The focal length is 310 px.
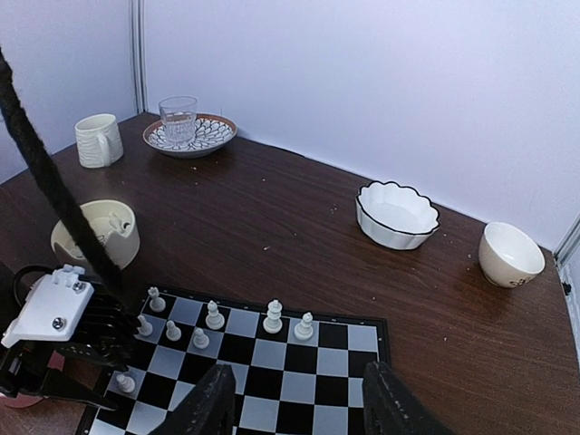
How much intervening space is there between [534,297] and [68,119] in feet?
3.54

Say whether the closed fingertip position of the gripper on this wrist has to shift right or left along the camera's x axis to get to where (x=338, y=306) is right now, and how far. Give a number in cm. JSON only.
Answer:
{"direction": "right", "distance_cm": 5.1}

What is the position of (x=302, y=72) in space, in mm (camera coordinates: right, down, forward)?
(16, -294, 592)

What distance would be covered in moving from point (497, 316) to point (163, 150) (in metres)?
0.65

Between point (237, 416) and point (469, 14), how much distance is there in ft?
2.15

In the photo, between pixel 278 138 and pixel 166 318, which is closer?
pixel 166 318

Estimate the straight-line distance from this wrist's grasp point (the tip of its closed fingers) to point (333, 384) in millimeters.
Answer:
200

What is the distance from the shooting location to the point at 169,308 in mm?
304

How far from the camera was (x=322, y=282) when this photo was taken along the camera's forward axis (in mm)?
384

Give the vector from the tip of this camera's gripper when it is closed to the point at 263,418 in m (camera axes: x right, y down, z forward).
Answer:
(-0.029, 0.122, 0.134)

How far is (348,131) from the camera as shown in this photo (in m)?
0.62

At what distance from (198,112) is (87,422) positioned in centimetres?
73.1

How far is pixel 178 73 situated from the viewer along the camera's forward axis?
0.72 meters

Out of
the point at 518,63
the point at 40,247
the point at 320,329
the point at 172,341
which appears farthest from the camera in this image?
the point at 518,63

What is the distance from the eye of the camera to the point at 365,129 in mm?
597

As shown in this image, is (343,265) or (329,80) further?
(329,80)

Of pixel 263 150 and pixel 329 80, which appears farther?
pixel 263 150

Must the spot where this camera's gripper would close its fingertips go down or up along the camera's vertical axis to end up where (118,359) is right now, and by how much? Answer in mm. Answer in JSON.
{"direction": "down", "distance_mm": 18}

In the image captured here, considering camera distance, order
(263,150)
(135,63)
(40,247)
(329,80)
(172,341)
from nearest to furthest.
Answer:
1. (172,341)
2. (40,247)
3. (329,80)
4. (263,150)
5. (135,63)

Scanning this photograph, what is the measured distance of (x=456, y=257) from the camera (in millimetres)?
449

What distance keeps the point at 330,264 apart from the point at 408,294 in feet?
0.37

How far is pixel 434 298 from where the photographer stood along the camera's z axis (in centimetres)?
37.8

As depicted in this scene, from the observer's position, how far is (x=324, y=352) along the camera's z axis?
28.7 cm

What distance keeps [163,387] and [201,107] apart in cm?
68.2

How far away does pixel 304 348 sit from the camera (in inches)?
11.38

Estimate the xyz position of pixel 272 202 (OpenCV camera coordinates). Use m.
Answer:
(-0.037, -0.021, 0.510)

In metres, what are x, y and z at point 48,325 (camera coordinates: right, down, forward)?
(-0.124, 0.056, 0.114)
